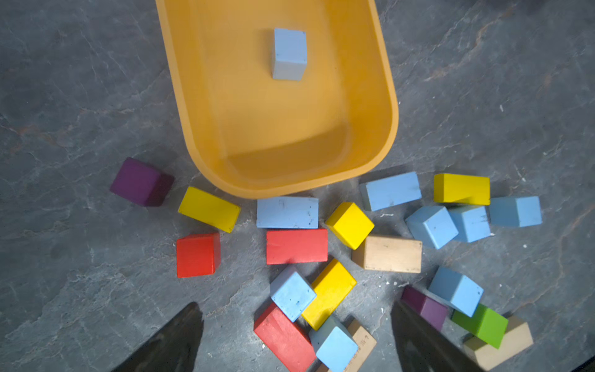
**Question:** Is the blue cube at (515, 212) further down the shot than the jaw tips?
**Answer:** no

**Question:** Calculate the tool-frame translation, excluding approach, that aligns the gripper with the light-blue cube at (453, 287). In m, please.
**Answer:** right: 0.161, then down: 0.092

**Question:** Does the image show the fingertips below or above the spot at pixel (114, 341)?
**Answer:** above

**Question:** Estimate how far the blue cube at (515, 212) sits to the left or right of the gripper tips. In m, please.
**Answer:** right: 0.241

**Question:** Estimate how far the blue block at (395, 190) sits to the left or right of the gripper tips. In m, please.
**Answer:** right: 0.105

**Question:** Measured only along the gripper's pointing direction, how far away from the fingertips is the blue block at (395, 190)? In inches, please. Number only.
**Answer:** 5.2

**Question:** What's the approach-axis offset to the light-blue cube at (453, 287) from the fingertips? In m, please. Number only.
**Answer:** 0.083

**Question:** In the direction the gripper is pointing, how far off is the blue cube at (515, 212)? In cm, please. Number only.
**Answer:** 12.9

